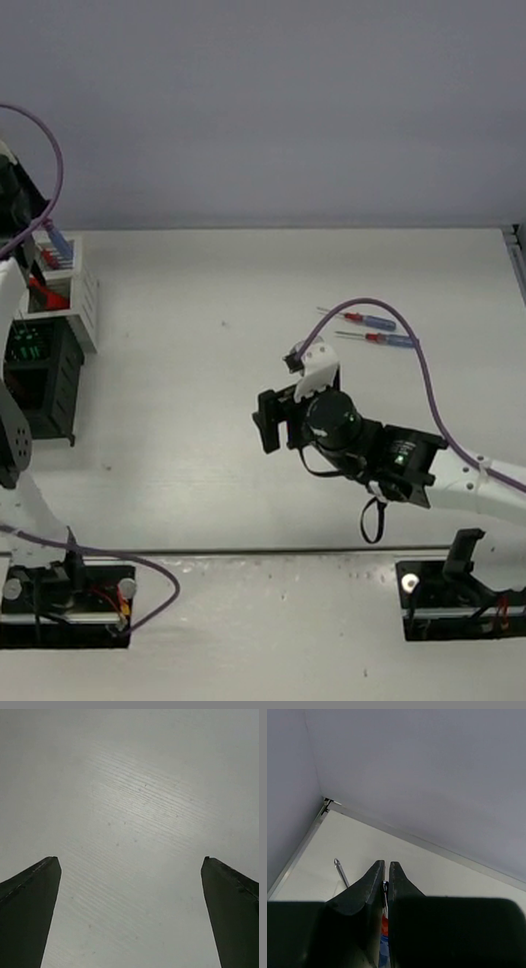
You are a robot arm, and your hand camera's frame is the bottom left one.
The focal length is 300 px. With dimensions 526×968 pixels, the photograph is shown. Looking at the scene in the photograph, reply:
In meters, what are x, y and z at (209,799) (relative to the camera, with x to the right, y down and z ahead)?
(0.086, -0.042, 0.317)

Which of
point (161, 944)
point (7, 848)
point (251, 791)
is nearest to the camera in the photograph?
point (161, 944)

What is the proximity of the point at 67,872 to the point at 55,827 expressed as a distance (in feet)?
0.175

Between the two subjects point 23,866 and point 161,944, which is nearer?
point 161,944

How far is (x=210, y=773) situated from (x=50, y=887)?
0.805ft

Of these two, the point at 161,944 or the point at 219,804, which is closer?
the point at 161,944

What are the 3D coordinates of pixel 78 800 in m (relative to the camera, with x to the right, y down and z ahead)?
(-0.059, -0.045, 0.341)

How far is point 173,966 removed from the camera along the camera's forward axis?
0.283 meters

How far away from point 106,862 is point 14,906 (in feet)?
0.727

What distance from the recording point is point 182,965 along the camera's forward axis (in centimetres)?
28.2

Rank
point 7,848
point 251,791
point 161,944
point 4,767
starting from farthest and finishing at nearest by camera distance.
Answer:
point 4,767 → point 7,848 → point 251,791 → point 161,944

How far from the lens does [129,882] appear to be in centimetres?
30.8

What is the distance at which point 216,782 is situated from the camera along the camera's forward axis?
320 millimetres

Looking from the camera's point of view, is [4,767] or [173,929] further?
[4,767]

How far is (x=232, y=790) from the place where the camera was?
0.315 meters

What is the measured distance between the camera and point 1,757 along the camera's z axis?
14.66 inches

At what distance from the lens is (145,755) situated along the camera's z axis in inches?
13.45

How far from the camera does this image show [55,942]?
30.6 cm

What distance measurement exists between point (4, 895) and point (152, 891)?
0.723 feet

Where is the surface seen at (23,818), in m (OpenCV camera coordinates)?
(-0.125, -0.024, 0.346)

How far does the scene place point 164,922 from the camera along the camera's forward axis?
294mm

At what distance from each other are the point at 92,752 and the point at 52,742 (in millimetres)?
57

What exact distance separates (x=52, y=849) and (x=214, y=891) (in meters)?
0.238
